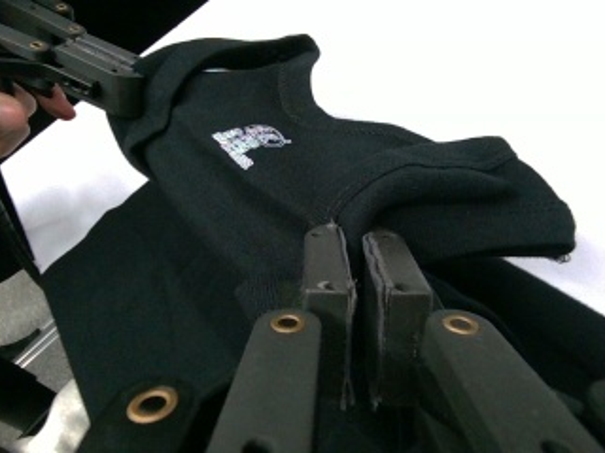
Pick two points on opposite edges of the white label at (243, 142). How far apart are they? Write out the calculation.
Actual size ~ 2.0 cm
Edge pixels: (227, 153), (269, 127)
Size in the image = sqrt((269 - 227)**2 + (153 - 127)**2) = 49 px
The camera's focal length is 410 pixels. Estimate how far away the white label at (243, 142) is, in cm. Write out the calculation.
Distance from the camera = focal length * actual size / size in the image = 410 * 2.0 / 49 = 16.7 cm
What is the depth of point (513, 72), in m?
0.249
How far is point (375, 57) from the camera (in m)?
0.309
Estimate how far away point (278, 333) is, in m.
0.065
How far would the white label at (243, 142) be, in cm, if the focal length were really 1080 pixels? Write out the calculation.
Distance from the camera = focal length * actual size / size in the image = 1080 * 2.0 / 49 = 44.1 cm
